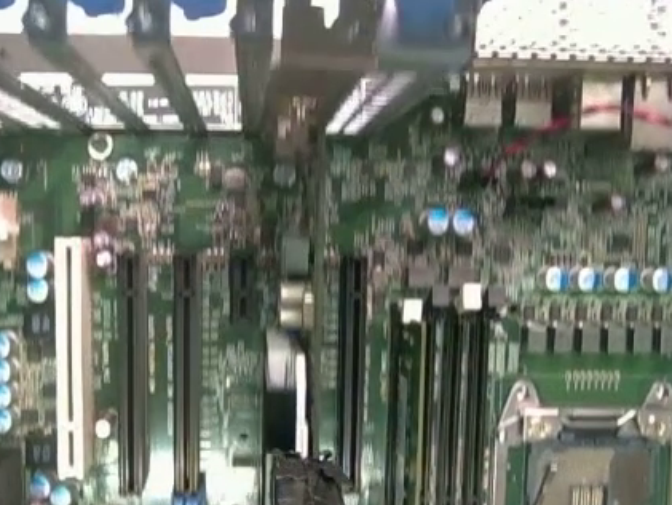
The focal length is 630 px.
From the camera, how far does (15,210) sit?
0.220 m

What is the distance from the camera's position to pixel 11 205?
0.216 metres

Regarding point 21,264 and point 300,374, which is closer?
point 300,374

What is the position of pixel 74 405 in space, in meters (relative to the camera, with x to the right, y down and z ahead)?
(-0.093, 0.054, 0.214)

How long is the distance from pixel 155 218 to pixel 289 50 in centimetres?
12.0

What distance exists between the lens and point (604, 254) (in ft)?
0.823

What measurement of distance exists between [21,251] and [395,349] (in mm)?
144

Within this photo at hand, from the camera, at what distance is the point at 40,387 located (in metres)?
0.222

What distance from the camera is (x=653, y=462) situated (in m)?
0.254

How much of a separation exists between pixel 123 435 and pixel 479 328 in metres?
0.139

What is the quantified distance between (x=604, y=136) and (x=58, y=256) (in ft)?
0.639

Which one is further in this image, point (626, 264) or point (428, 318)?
point (626, 264)

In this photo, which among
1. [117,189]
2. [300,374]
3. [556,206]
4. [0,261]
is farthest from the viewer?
[556,206]

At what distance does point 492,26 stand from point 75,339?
0.167 m

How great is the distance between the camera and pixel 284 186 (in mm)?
234

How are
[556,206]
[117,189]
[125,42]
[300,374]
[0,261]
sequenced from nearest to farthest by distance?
[125,42], [300,374], [0,261], [117,189], [556,206]

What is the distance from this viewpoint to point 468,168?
242mm

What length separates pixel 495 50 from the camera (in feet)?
0.640

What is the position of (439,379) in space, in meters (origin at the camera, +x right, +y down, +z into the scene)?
(0.039, 0.048, 0.241)

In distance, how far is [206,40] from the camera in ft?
0.415

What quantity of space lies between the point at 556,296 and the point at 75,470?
0.623 feet

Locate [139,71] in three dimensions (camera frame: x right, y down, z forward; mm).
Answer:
(-46, -42, 145)

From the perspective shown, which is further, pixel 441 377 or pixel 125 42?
pixel 441 377
